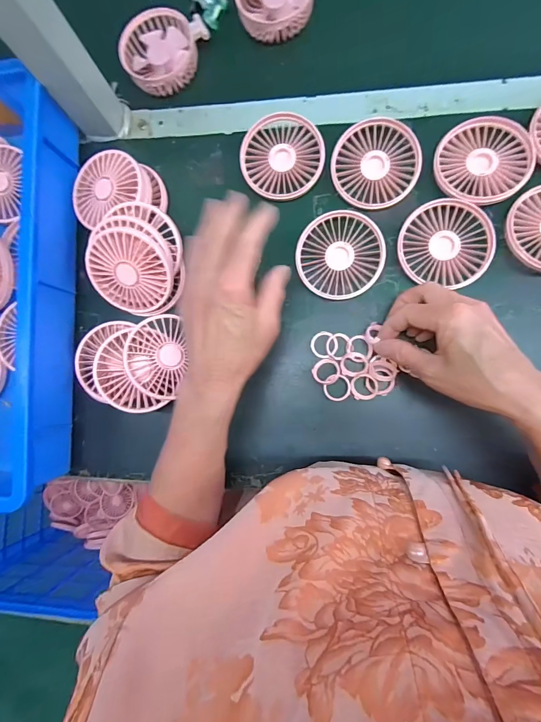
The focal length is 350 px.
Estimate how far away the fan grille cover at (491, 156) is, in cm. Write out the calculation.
Edge pixels: (433, 161), (536, 161)
True size ~ 10.3 cm
Size in the image = 536 - 433 = 103 px
Depth = focal length * true size / size in the image = 350 * 10.3 / 103 = 35.0 cm
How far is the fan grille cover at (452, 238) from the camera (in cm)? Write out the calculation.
Edge pixels: (397, 244), (496, 244)
True size ~ 9.9 cm
Size in the image = 496 - 397 = 99 px
Depth = focal length * true size / size in the image = 350 * 9.9 / 99 = 35.0 cm
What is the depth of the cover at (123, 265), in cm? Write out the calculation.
Edge pixels: (85, 270), (172, 270)
True size ~ 9.0 cm
Size in the image = 172 - 85 = 87 px
Depth = focal length * true size / size in the image = 350 * 9.0 / 87 = 36.2 cm
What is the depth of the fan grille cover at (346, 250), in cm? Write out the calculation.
Edge pixels: (295, 255), (386, 255)
True size ~ 9.4 cm
Size in the image = 386 - 295 = 91 px
Depth = focal length * true size / size in the image = 350 * 9.4 / 91 = 36.2 cm
